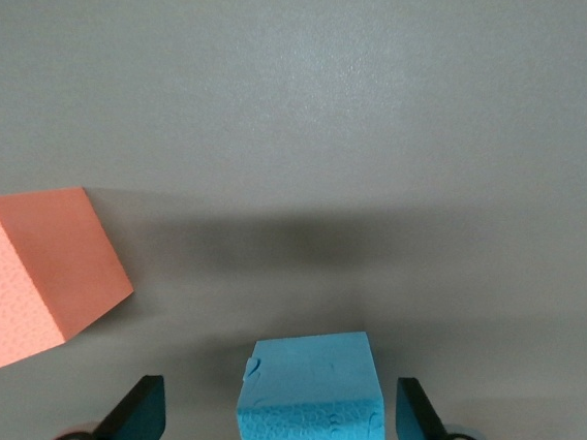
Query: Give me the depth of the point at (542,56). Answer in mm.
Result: It's 186mm away.
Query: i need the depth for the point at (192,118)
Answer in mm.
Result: Around 197mm.
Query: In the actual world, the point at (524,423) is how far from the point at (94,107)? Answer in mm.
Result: I get 285mm.
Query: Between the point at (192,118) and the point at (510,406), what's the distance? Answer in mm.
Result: My estimate is 230mm.
